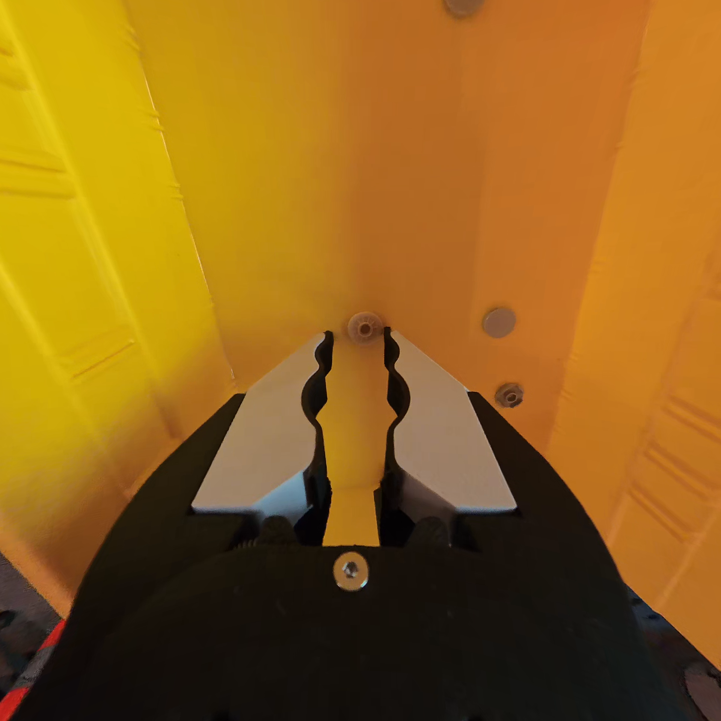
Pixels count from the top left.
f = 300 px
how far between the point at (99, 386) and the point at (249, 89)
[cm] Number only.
11.6
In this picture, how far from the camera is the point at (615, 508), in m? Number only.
0.148
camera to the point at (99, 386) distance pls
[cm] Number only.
8.9
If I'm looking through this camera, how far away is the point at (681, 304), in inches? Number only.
4.3
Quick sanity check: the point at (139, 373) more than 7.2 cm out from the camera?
Yes
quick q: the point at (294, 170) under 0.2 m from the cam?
Yes
